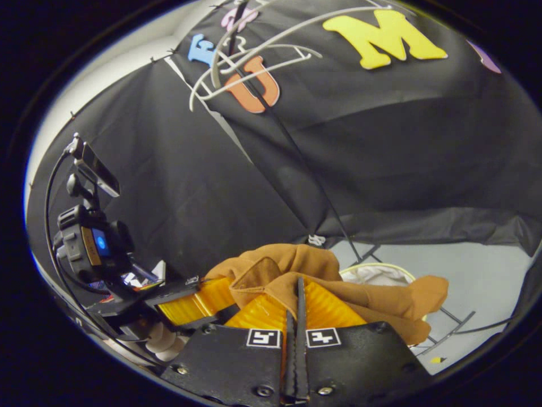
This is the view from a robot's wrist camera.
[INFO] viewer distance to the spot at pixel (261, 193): 40.4 inches
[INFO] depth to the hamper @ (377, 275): 18.3 inches
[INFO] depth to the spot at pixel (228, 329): 2.7 inches
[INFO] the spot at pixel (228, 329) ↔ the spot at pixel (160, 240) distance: 46.0 inches
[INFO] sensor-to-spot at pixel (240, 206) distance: 40.9 inches
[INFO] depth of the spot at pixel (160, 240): 39.0 inches
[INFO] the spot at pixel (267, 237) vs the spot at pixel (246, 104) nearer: the spot at pixel (246, 104)
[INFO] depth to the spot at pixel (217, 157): 35.0 inches
